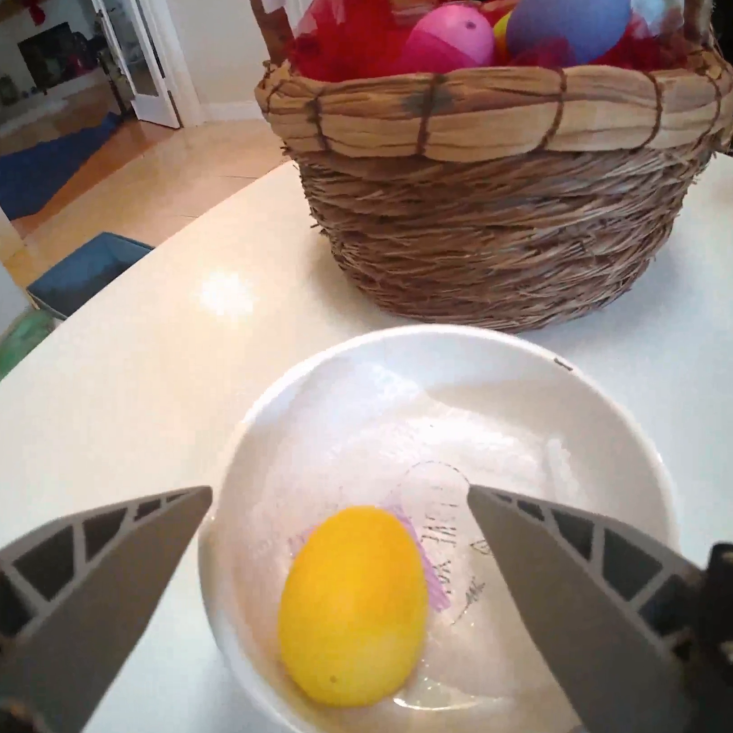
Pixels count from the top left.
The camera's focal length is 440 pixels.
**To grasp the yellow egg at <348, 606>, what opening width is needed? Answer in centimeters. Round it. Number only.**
4

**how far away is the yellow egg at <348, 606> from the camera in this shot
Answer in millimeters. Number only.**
106

